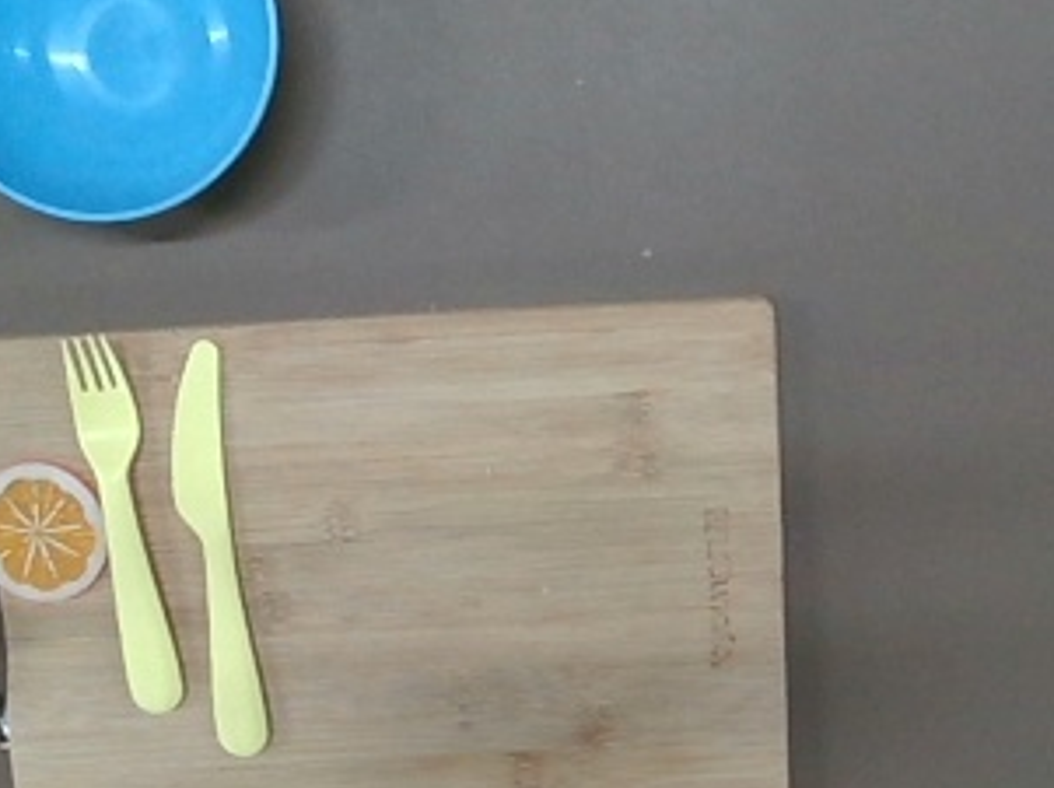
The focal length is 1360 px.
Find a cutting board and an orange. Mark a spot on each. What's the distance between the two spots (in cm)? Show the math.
Cutting board: at (505, 513), depth ≈ 55.5 cm
Orange: at (36, 520), depth ≈ 55.5 cm
Gap across the image ≈ 19.3 cm
Depth gap = 55.5 - 55.5 = 0.0 cm
Total distance = sqrt(gap across the image^2 + depth gap^2) = sqrt(19.3^2 + 0.0^2) = 19.3 cm
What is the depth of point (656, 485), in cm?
55.2
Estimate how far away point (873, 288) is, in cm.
55.2
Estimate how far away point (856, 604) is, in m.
0.57
